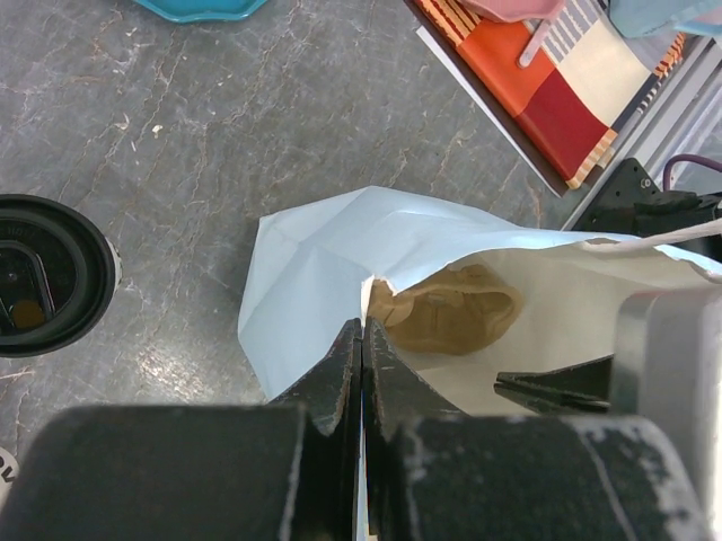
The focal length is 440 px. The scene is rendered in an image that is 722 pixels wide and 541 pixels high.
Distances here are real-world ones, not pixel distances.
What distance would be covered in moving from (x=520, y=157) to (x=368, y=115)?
0.174 meters

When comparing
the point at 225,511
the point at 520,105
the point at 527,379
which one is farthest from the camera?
the point at 520,105

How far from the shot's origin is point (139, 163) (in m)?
0.353

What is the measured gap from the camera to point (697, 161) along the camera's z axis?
55.0cm

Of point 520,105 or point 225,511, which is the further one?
point 520,105

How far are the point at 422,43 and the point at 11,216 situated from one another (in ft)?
1.206

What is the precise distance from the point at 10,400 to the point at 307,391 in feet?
1.195

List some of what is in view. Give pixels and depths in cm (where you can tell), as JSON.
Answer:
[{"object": "bag", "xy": [316, 248]}, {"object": "takeout coffee", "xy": [45, 276], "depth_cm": 23.3}]

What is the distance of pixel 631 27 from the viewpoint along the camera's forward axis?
487 mm

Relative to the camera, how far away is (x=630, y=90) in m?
0.510

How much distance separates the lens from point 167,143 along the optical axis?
359mm

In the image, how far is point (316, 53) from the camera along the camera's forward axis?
1.297 feet

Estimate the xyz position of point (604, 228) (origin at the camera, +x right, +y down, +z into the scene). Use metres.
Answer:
(0.253, -0.047, 0.470)

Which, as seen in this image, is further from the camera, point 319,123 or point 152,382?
point 319,123

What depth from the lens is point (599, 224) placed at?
47.6 centimetres

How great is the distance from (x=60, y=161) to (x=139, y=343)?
15.3cm

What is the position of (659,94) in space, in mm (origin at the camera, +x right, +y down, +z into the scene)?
(353, -215, 528)

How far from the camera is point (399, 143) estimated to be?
0.425 metres
